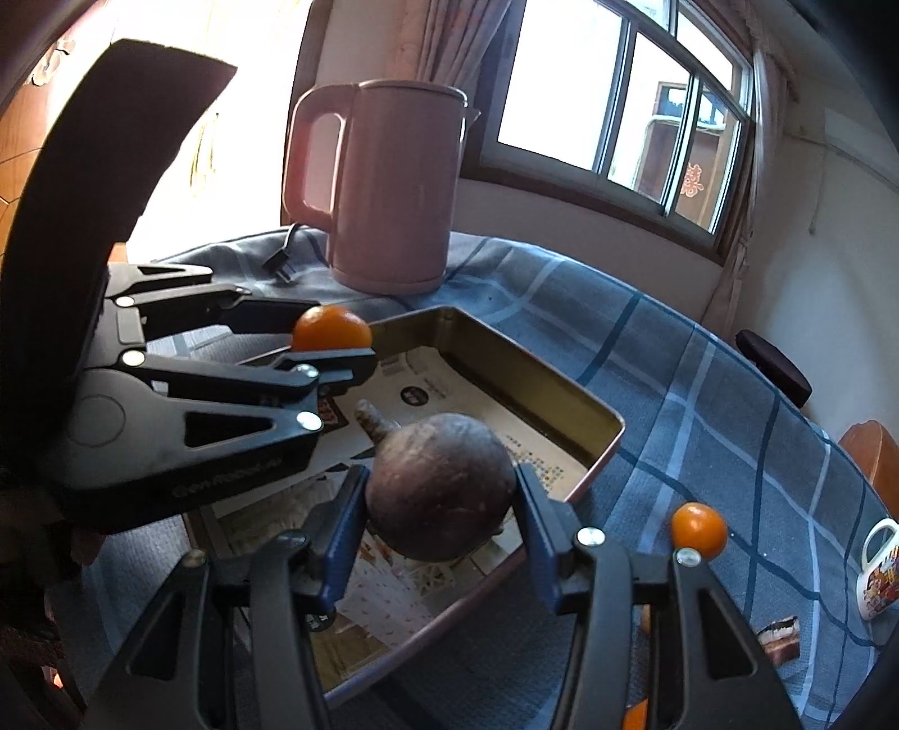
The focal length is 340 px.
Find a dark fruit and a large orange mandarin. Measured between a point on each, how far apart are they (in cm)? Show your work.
Dark fruit: pixel (441, 485), depth ≈ 8.9 cm
Large orange mandarin: pixel (323, 328), depth ≈ 14.9 cm
Gap in the image plane ≈ 7.5 cm
Depth gap = 14.9 - 8.9 = 6.0 cm
Distance = sqrt(gap in the image plane^2 + depth gap^2) = sqrt(7.5^2 + 6.0^2) = 9.6 cm
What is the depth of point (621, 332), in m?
0.312
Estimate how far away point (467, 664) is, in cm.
10.3
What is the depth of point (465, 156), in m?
0.916
